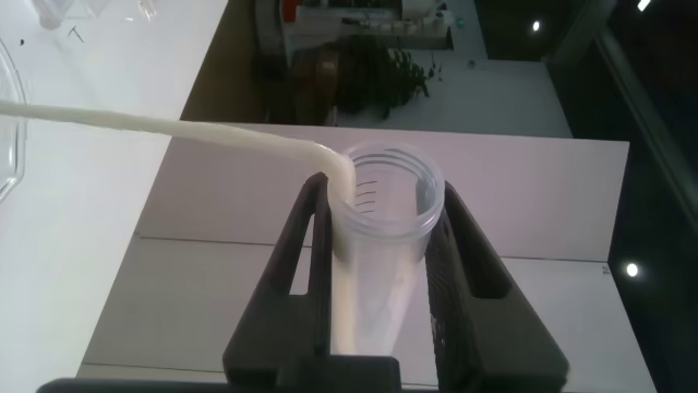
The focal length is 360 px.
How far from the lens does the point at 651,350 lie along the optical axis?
9.770 ft

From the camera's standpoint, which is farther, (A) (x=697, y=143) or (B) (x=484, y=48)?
(B) (x=484, y=48)

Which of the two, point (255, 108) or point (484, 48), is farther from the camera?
point (484, 48)

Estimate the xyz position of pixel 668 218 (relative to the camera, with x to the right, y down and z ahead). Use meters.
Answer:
(2.723, 0.151, 2.966)

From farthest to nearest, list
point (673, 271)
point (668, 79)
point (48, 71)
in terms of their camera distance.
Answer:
point (668, 79), point (673, 271), point (48, 71)

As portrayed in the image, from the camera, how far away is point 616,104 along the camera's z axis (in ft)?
11.707

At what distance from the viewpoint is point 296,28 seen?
11.048 ft

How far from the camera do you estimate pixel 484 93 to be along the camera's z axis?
164.98 inches

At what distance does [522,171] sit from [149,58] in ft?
3.645

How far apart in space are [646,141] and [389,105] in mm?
2477

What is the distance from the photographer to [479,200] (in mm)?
1171

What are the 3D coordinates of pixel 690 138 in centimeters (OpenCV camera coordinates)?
(294.8, -53.8, 300.1)

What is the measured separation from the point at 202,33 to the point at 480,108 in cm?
411.3

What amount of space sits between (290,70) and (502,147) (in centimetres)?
284.6

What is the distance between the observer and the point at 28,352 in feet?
0.750

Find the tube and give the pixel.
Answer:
[384,236]

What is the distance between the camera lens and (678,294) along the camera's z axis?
9.226 ft

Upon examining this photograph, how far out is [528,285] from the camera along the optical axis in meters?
1.156
